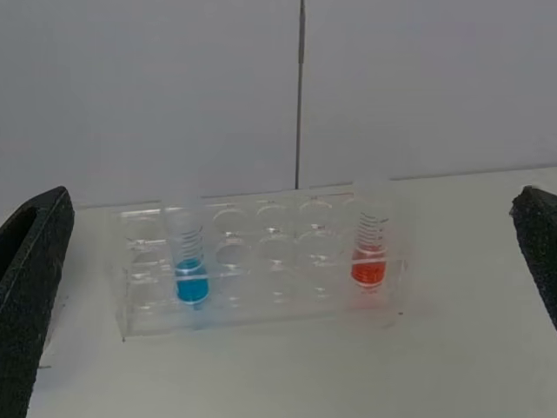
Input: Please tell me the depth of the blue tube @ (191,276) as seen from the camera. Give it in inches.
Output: 17.8 inches
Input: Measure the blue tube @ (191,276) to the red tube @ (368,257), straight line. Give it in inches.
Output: 5.7 inches
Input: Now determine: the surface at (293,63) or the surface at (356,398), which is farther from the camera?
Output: the surface at (293,63)
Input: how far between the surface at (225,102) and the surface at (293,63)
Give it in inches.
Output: 2.9 inches
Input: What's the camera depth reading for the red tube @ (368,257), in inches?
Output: 18.2 inches
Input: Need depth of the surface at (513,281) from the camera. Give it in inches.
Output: 20.7 inches
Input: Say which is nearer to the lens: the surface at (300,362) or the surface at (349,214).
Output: the surface at (300,362)
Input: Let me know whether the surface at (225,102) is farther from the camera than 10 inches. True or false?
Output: true
